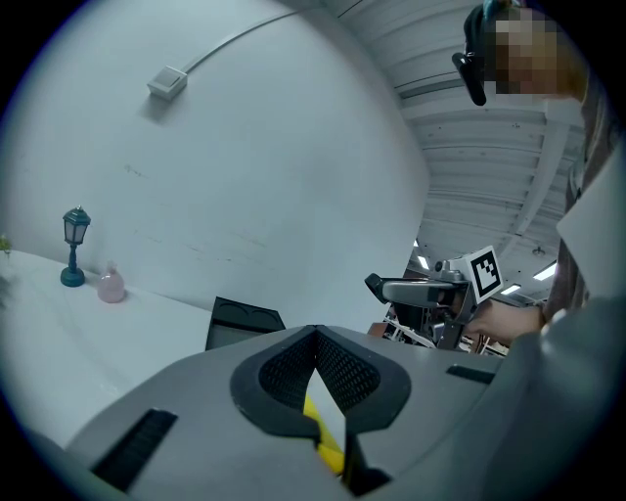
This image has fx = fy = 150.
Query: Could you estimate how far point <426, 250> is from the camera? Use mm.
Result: About 3667 mm
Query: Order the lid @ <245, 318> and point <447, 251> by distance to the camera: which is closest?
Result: The lid @ <245, 318>
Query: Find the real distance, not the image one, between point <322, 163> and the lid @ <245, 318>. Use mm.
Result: About 622 mm
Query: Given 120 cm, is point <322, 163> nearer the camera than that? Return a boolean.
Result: True
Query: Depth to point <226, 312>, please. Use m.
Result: About 0.336 m
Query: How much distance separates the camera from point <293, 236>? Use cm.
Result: About 56.0 cm
